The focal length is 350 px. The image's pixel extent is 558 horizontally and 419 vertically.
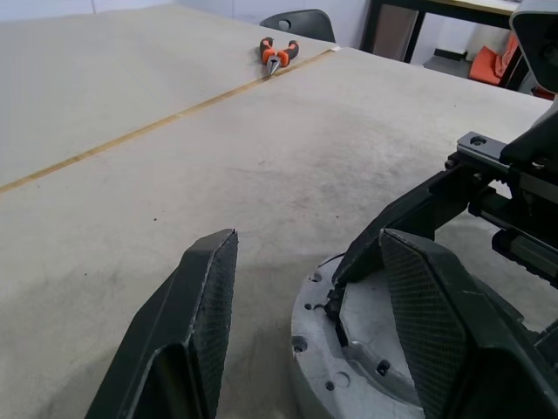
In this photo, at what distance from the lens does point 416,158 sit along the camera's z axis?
0.314m

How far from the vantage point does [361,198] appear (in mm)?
255

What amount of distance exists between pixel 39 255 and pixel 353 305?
17.0 centimetres

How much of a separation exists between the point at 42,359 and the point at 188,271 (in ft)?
0.386

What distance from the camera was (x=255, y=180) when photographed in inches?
10.32

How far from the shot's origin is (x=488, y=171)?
13.9 centimetres

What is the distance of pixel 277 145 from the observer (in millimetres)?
308

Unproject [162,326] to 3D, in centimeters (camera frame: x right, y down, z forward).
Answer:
(-2.2, 2.2, 6.4)

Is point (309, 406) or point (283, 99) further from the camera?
point (283, 99)

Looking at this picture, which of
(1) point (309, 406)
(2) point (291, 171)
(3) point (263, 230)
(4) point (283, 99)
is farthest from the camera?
(4) point (283, 99)

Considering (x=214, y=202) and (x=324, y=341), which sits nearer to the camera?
(x=324, y=341)

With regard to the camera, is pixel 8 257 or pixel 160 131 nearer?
pixel 8 257

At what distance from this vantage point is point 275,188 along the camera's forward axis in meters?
0.255

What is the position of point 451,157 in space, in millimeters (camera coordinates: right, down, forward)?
(73, -23, 149)

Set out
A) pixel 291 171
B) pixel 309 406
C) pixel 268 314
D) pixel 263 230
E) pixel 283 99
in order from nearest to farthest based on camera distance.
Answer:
pixel 309 406
pixel 268 314
pixel 263 230
pixel 291 171
pixel 283 99

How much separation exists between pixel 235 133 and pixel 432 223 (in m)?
0.216

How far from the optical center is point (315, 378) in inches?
4.64

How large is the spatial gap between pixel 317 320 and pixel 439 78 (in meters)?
0.530

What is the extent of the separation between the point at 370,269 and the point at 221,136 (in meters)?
0.211

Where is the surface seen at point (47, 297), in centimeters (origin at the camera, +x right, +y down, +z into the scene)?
(-11.6, 4.3, 16.7)

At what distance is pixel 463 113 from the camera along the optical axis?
0.422 metres

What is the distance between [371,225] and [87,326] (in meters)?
0.137

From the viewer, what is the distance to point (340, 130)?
13.62 inches
